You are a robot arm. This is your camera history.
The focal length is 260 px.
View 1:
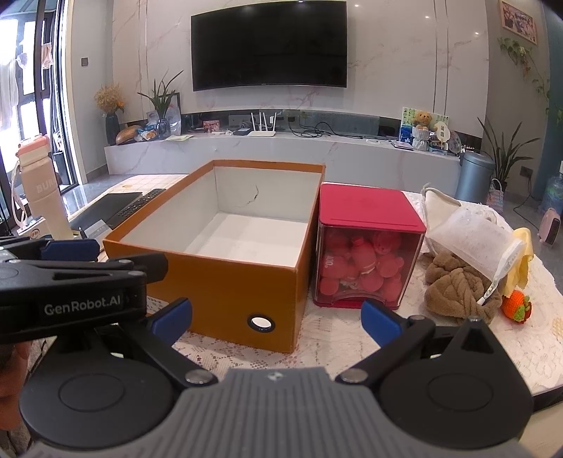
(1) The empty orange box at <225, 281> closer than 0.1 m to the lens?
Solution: No.
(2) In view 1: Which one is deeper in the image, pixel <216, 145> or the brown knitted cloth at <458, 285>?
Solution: pixel <216, 145>
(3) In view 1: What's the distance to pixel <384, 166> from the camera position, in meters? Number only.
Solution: 1.60
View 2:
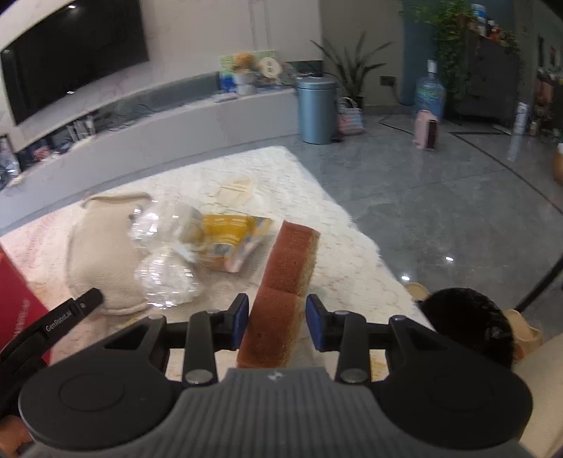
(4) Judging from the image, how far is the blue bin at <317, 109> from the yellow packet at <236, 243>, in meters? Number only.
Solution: 1.31
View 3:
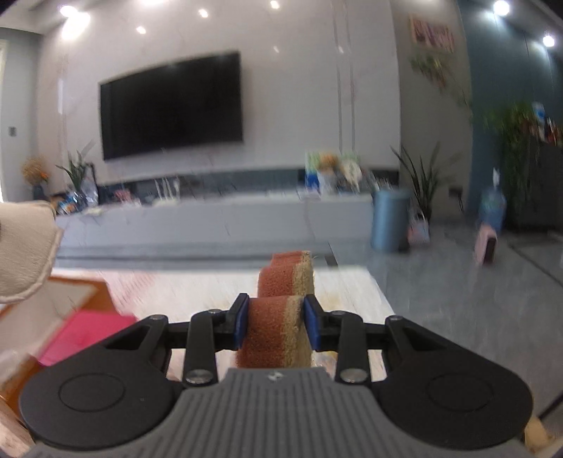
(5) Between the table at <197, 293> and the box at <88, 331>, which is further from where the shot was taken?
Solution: table
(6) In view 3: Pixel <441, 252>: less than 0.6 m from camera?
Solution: No.
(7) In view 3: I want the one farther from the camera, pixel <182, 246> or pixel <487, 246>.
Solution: pixel <182, 246>
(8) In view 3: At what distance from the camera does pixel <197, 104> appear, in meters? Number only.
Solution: 1.55
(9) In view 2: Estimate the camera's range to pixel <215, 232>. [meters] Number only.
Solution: 0.26
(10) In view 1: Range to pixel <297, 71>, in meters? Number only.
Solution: 1.53
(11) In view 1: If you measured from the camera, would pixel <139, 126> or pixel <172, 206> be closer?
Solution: pixel <172, 206>
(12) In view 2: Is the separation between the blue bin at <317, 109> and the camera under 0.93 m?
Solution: No.
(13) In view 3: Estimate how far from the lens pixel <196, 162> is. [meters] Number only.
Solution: 1.80
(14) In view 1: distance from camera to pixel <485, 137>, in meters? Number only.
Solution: 1.45
